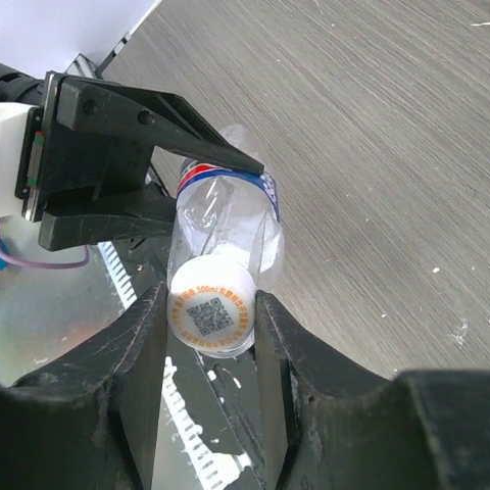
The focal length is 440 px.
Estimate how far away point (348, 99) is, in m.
0.48
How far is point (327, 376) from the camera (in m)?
0.07
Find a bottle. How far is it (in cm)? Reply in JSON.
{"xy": [228, 234], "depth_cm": 20.6}
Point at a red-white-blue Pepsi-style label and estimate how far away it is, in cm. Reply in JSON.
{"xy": [197, 170], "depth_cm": 25.1}
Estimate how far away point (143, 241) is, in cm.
59.8
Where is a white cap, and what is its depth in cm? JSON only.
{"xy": [212, 288], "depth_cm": 14.0}
